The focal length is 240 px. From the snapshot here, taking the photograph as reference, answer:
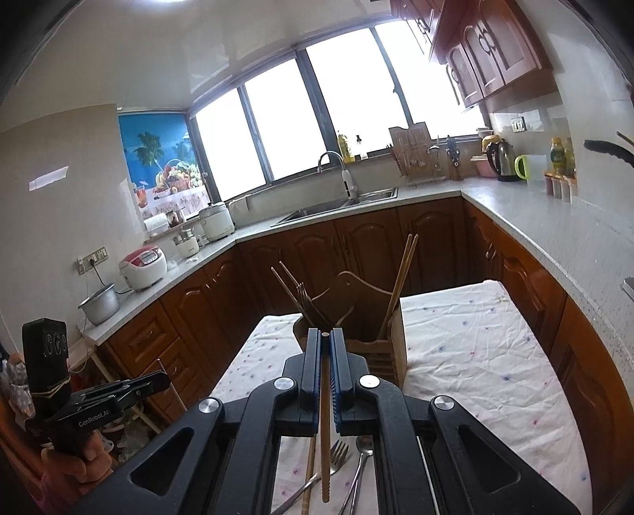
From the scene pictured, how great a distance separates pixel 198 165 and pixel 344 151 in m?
1.52

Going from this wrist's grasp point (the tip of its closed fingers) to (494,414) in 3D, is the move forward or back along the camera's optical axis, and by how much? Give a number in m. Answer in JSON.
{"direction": "forward", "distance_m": 0.094}

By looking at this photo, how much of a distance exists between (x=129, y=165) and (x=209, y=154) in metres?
0.92

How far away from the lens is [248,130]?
6.323 feet

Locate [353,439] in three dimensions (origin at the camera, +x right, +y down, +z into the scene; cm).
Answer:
(4.4, 23.2, 27.9)

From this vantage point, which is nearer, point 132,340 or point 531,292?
point 531,292

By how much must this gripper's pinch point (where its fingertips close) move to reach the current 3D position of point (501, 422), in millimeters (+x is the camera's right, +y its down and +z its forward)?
(235, 161, 79)

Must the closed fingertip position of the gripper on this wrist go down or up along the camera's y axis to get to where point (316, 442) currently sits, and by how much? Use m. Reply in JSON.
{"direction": "down", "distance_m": 0.209}

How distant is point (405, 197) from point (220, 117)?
6.517 ft

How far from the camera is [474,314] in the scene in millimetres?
416

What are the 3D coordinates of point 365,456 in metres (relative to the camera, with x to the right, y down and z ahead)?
(0.057, 0.239, 0.246)

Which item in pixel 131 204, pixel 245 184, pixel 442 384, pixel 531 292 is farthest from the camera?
pixel 245 184

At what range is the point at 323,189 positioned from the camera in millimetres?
1817

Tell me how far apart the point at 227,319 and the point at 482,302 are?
1.39m

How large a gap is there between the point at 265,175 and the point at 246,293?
1.11 metres

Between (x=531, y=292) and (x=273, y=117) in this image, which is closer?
(x=531, y=292)

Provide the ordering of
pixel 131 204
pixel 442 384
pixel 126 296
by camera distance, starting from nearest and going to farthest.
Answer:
pixel 442 384
pixel 126 296
pixel 131 204

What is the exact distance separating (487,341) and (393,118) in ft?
5.94

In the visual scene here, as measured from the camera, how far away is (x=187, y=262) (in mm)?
1391

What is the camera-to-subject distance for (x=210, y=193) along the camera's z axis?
88.98 inches

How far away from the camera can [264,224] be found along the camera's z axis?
5.906 feet

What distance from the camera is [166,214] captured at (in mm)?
1697

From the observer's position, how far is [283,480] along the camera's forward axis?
23.8 centimetres

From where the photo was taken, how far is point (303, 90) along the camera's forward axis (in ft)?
5.39

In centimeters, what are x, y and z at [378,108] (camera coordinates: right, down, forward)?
(44.4, -127.6, 156.0)

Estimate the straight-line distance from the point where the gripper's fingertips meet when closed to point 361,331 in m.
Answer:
0.24

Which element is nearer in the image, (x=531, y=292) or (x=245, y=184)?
(x=531, y=292)
